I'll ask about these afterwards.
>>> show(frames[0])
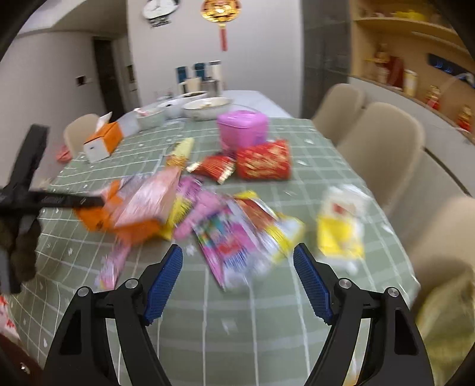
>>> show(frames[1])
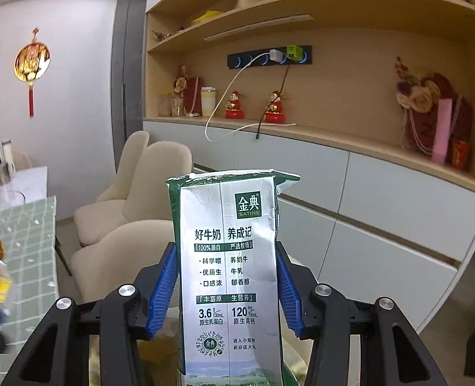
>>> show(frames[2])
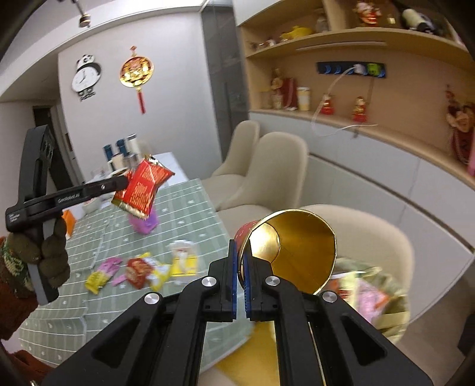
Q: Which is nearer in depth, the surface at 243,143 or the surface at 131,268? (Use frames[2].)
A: That's the surface at 131,268.
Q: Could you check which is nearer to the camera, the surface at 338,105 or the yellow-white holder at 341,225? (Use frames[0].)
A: The yellow-white holder at 341,225.
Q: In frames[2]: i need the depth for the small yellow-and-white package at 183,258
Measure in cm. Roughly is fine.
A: 36 cm or so.
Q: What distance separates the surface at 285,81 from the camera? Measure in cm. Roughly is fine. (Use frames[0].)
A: That's 167 cm.
